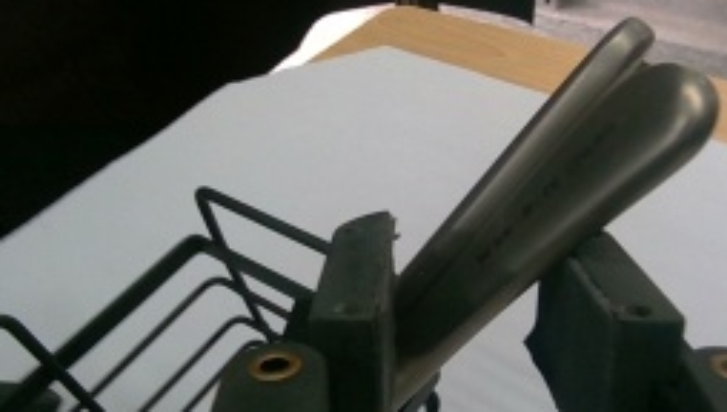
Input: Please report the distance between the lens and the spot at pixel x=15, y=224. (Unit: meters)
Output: 1.174 meters or so.
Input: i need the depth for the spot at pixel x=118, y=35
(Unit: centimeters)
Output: Maybe 120.5 centimeters.
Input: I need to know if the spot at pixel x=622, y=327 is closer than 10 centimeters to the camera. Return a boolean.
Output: true
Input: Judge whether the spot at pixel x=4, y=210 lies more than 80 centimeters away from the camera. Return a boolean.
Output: true
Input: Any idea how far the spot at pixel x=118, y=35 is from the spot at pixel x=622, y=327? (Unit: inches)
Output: Roughly 50.2 inches in a straight line.
